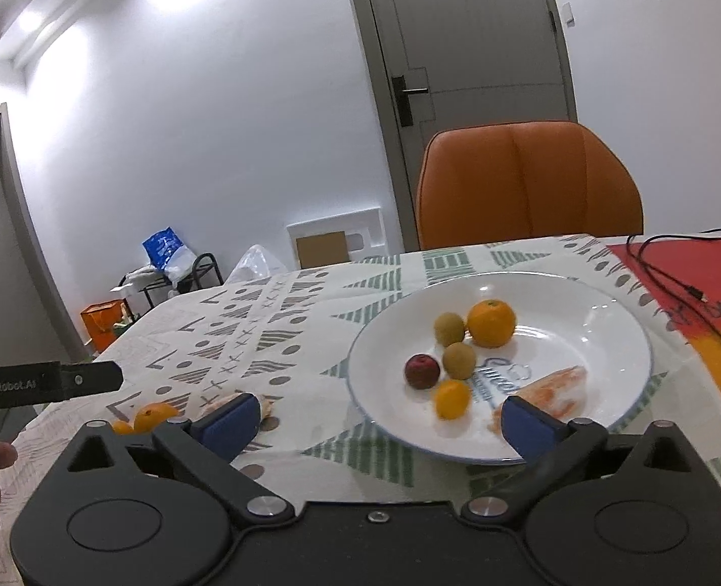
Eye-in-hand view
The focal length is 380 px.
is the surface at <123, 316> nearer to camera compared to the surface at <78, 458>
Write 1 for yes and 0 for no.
0

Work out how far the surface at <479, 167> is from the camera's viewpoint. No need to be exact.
The depth is 0.68 m.

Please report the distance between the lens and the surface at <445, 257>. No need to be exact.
Around 0.47 m.

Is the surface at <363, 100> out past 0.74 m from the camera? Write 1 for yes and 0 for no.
1

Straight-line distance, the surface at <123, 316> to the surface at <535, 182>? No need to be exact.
Roughly 2.26 m.

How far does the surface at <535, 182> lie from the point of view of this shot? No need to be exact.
I'd estimate 0.68 m.

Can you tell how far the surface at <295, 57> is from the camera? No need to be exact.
I'd estimate 1.43 m.

